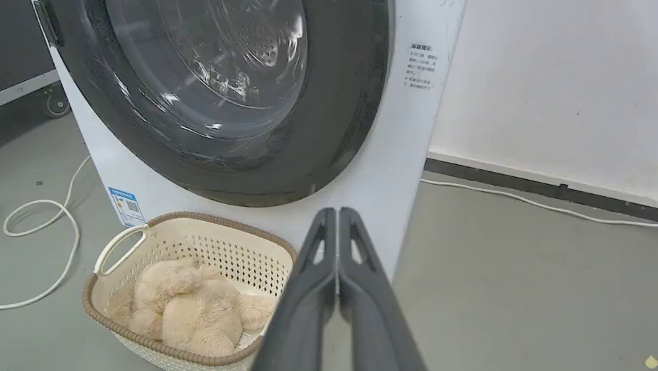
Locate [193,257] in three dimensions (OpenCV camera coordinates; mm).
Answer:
(-267, 141, 682)

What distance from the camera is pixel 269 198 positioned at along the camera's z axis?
499 millimetres

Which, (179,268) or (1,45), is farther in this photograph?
(1,45)

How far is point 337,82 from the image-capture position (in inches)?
14.97

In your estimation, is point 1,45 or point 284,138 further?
point 1,45

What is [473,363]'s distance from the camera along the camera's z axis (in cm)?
59.9

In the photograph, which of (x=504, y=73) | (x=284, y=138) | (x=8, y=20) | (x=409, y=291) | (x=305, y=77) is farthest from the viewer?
(x=8, y=20)

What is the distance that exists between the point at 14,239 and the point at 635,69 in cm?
145.0

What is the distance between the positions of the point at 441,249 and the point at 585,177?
46.8cm

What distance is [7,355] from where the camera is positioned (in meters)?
0.563

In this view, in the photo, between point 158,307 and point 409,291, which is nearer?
point 158,307

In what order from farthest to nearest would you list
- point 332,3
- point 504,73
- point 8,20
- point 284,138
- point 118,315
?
point 8,20 > point 504,73 > point 118,315 > point 284,138 > point 332,3

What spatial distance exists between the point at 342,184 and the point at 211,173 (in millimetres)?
193

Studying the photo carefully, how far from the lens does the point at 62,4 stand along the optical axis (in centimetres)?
46.1

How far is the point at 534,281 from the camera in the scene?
2.458ft

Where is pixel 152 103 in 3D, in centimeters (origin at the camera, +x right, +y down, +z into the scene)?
(-26.7, -12.5, 53.1)

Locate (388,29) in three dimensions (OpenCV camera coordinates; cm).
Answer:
(5.5, -14.5, 32.8)

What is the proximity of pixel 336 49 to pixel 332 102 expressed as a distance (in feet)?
0.183

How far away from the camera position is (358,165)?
1.556 ft

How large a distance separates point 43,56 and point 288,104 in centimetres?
111.6

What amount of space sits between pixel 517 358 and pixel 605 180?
58.9 centimetres

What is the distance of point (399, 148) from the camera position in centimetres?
44.0

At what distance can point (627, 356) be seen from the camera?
2.011 feet
